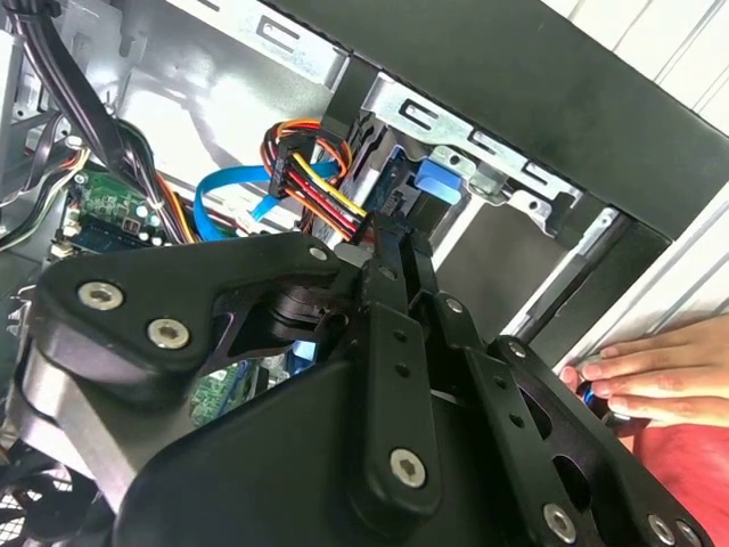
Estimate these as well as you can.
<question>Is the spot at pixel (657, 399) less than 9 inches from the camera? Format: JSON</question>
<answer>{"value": false}</answer>
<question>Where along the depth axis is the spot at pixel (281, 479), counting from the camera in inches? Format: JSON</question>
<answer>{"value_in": 2.4}</answer>
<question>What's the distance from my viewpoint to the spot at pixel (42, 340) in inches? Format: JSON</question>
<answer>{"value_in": 2.6}</answer>
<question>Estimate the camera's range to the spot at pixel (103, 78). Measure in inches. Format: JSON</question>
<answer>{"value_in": 8.9}</answer>
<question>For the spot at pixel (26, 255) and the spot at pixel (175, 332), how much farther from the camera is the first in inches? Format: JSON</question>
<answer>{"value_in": 10.4}</answer>
